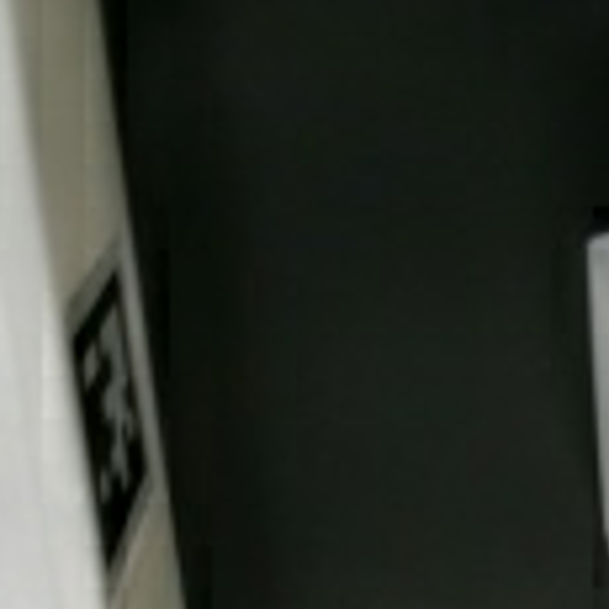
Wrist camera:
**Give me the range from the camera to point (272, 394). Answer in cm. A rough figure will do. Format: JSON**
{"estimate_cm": 14}

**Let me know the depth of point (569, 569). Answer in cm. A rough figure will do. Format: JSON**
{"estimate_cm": 14}

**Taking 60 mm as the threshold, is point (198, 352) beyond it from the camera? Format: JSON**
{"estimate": true}

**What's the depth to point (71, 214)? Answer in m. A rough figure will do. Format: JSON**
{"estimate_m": 0.12}

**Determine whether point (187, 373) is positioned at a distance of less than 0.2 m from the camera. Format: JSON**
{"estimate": true}

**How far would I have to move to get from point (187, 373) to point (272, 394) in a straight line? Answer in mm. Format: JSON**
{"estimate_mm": 14}

